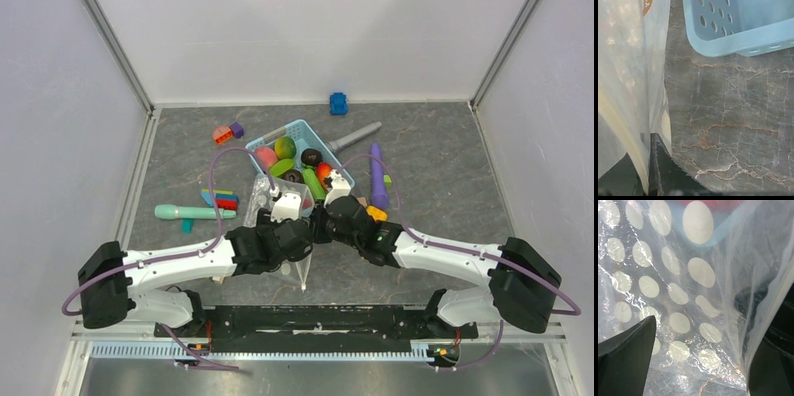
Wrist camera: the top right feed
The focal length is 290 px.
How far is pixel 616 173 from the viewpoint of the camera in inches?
3.46

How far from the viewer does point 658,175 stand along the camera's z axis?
88 millimetres

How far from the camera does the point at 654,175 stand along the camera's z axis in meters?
0.088

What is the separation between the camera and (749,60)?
0.833ft

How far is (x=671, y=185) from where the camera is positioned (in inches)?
3.14

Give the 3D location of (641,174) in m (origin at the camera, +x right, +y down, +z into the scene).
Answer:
(-0.017, 0.024, 0.088)

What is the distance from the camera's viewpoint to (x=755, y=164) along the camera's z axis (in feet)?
0.813

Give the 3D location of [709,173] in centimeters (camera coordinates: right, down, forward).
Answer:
(1.1, 6.9, 26.6)

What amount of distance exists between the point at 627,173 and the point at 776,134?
17.5 cm

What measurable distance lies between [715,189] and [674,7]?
17.9cm

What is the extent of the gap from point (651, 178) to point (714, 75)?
0.190 meters

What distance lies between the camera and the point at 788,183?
0.235 m

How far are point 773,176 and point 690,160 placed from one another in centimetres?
7.6

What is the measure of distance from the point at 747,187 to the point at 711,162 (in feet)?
0.120

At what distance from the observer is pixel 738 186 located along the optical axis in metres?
0.253

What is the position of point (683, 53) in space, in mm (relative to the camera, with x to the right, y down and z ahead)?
(-13, -44, 284)

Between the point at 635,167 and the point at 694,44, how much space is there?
0.105 metres

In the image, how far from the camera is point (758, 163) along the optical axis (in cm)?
24.6
